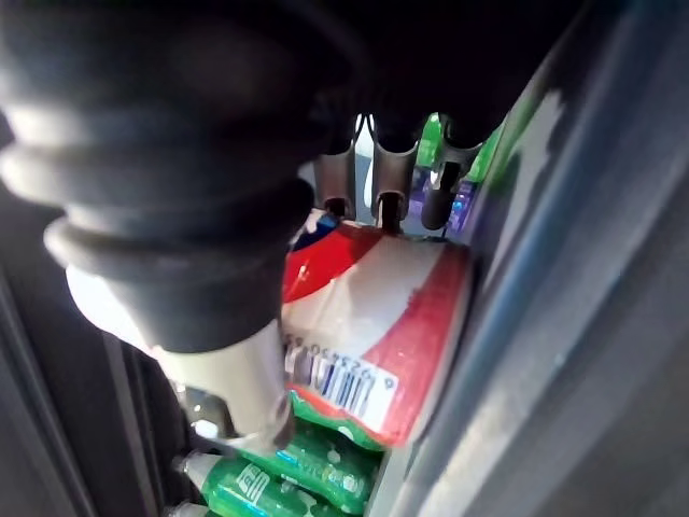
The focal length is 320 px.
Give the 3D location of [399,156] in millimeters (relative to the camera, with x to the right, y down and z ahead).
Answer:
(26, -45, 130)

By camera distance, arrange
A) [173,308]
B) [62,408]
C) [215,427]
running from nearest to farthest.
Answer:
1. [173,308]
2. [215,427]
3. [62,408]

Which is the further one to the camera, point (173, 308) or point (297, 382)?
point (297, 382)

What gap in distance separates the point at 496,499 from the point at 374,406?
1.45 inches

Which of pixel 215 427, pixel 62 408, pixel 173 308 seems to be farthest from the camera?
pixel 62 408

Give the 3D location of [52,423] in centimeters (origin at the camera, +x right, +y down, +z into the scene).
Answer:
(-39.9, 21.7, 45.3)

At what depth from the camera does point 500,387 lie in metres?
0.062

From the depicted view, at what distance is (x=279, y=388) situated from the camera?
0.084 meters

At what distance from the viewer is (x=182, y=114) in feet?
0.142

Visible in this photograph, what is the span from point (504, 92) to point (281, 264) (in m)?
0.066

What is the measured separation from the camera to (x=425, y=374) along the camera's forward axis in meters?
0.087

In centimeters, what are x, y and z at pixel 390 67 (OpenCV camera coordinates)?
(1.2, -4.3, 6.8)

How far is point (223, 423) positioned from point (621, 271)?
85 mm

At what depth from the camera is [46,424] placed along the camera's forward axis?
449 millimetres

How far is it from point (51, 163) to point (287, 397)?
7.3cm

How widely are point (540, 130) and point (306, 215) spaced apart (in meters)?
0.065

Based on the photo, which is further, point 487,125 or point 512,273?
point 487,125

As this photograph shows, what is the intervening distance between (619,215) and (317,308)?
0.071 m

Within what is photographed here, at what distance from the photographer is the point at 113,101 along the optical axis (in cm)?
4.1

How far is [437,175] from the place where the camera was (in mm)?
145

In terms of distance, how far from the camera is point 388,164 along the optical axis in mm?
134

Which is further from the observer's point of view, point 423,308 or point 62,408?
point 62,408

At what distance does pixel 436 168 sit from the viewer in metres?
0.144
